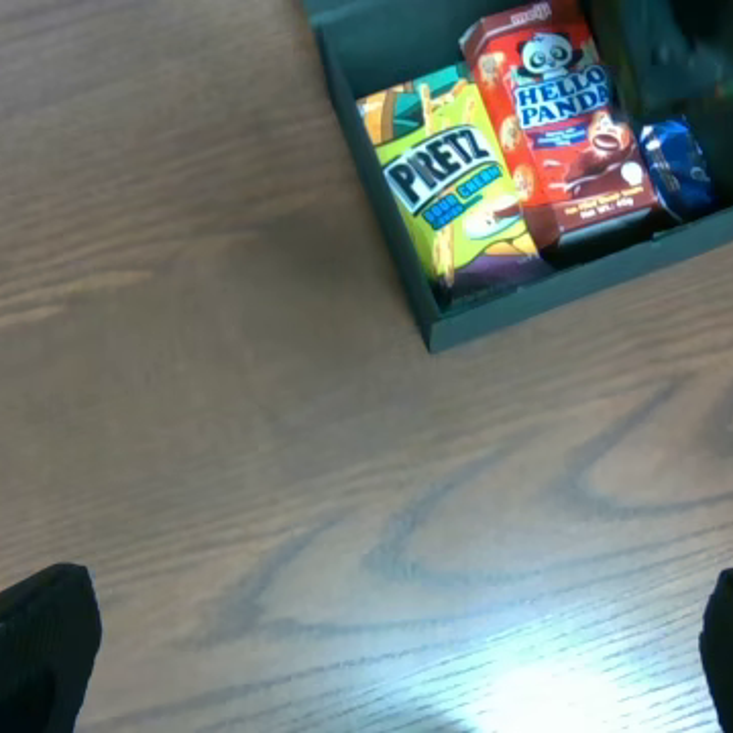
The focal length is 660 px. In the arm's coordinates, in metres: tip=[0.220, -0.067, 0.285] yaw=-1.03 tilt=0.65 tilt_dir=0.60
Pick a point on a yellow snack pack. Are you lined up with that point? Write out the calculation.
Yellow snack pack: pixel (426, 123)
Going straight down, the gripper lands at: (412, 525)
Gap right in the image ≈ 0.007 m
Gap up in the image ≈ 0.234 m
Image right, in the arm's axes = (cos(yaw), sin(yaw)) = (cos(-1.03), sin(-1.03)) = (0.515, -0.857)
Image up, in the arm's axes = (-sin(yaw), cos(yaw)) = (0.857, 0.515)
Move = gap right × image right + gap up × image up = 0.007 × (0.515, -0.857) + 0.234 × (0.857, 0.515) = (0.204, 0.115) m
Target = tip + move = (0.220, -0.067) + (0.204, 0.115) = (0.424, 0.048) m
Distance to move = √(0.204² + 0.115²) = 0.234 m
Lined up (within 0.02 m)? 0.234 ≥ 0.02, so no
